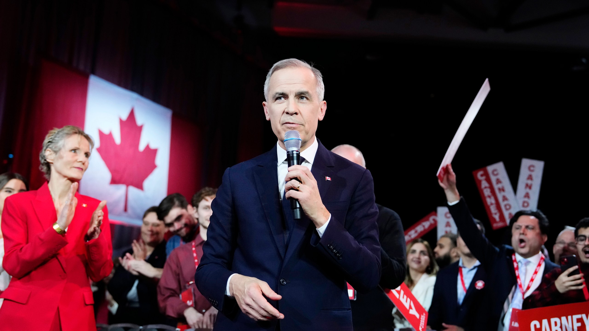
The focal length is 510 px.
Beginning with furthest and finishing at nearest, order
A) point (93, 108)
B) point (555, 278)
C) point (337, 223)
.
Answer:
point (93, 108) → point (555, 278) → point (337, 223)

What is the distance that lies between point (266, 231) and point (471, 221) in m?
2.41

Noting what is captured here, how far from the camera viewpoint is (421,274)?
5.36 m

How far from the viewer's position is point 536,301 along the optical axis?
10.00 ft

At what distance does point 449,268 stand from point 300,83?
312 centimetres

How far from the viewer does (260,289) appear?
1.20 metres

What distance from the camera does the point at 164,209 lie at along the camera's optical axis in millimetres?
4512

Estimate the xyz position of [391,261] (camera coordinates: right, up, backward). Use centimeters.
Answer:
(46, -45, -242)

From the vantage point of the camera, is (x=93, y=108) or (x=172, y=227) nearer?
(x=172, y=227)

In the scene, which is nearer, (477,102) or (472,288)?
(477,102)

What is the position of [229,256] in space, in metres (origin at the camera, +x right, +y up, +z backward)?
(-0.18, -0.26, -1.45)

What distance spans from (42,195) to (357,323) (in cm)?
170

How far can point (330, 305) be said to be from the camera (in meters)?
1.32

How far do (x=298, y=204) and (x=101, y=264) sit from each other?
1.65 metres

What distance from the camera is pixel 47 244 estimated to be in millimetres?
2285

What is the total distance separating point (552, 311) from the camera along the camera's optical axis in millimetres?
2637

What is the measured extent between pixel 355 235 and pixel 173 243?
11.7 ft

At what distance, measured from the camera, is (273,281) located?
132cm

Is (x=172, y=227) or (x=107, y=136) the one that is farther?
(x=107, y=136)

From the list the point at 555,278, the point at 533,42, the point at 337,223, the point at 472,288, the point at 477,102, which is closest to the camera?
the point at 337,223

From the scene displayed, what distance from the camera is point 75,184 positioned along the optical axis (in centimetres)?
247

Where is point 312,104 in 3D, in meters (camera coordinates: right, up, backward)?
(0.05, 0.17, -1.46)

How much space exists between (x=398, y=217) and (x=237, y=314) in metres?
1.54
